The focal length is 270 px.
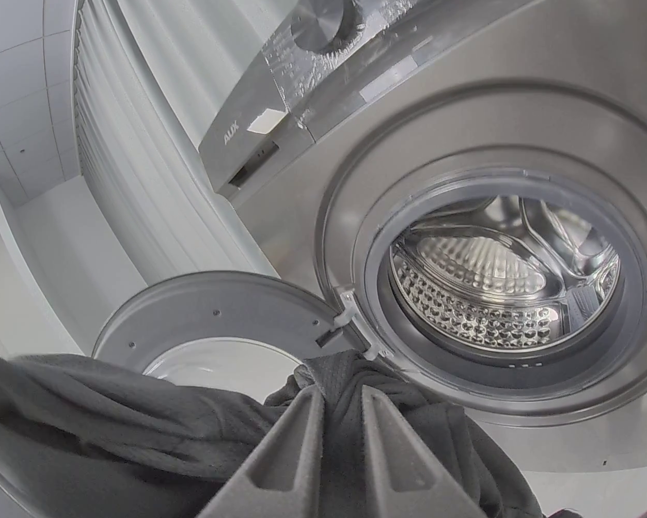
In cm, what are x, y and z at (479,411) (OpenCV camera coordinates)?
(24.5, 24.5, 35.3)

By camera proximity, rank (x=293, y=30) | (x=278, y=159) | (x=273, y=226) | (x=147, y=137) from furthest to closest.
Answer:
(x=147, y=137), (x=273, y=226), (x=278, y=159), (x=293, y=30)

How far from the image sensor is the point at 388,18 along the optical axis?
0.15 m

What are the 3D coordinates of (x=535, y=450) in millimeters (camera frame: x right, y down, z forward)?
(363, 340, 327)

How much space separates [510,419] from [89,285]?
14.192 ft

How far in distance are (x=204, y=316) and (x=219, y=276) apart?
56 millimetres

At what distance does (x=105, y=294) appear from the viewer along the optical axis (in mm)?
3055

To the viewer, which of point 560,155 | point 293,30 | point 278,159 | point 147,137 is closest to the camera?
point 560,155

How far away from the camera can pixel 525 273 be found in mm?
481

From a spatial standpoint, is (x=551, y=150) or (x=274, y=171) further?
(x=274, y=171)

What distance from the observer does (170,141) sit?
1.14m

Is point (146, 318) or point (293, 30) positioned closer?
point (293, 30)

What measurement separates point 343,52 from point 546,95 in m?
0.16

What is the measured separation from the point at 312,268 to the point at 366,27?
0.983 ft

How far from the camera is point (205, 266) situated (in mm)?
1689

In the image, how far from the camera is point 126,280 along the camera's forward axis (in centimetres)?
328.1

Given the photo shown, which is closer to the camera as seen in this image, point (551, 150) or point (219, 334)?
point (551, 150)

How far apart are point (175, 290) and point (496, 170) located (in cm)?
37.3

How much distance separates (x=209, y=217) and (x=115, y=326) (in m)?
1.08

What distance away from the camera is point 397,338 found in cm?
37.4

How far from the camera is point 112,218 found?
2965 mm

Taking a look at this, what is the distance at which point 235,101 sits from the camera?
290 millimetres

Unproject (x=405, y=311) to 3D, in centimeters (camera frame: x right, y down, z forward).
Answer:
(12.7, 8.3, 40.4)
